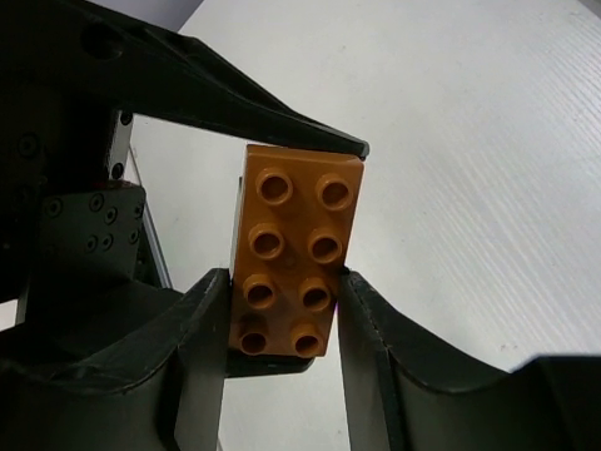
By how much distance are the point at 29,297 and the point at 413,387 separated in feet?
0.420

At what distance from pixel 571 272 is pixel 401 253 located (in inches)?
4.47

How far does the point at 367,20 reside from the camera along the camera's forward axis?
43.5cm

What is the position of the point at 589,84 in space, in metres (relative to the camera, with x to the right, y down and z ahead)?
(0.186, -0.091, 0.318)

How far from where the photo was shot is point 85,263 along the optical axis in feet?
0.542

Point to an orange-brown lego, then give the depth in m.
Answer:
[294,237], 0.138 m

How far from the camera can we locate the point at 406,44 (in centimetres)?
40.6

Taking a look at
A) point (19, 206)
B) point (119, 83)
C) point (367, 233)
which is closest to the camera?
point (119, 83)

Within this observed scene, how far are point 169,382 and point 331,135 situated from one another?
0.086 metres

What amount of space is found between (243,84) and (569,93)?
0.907 feet

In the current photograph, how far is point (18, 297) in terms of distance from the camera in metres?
0.152

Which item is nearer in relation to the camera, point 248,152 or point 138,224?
point 248,152

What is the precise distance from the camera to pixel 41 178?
0.138m

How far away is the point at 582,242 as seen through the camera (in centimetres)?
30.5

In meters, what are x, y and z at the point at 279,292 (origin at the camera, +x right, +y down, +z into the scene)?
(-0.006, 0.019, 0.144)

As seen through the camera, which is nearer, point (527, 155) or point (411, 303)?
point (527, 155)

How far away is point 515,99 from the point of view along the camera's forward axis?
0.345 meters

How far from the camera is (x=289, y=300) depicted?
0.145 m
